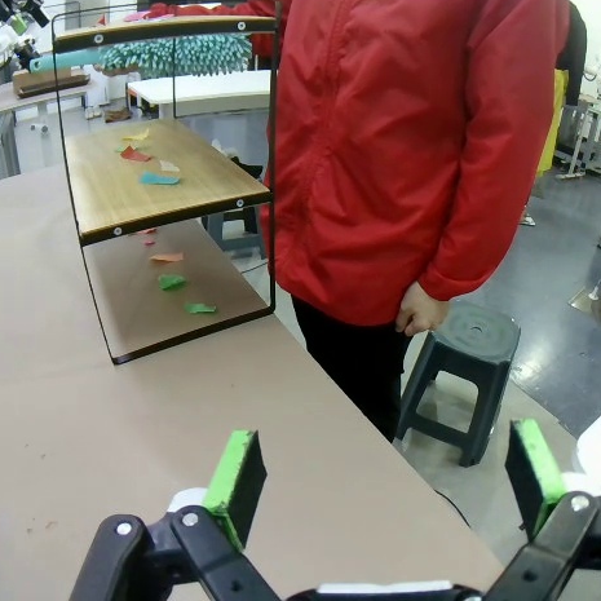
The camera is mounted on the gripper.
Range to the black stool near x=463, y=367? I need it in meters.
1.265 m
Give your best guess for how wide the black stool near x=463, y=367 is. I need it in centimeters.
27.3 cm
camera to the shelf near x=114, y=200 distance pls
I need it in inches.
17.0 in
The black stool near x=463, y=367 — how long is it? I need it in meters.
0.424 m
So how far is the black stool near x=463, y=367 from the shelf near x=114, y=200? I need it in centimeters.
103.1 cm
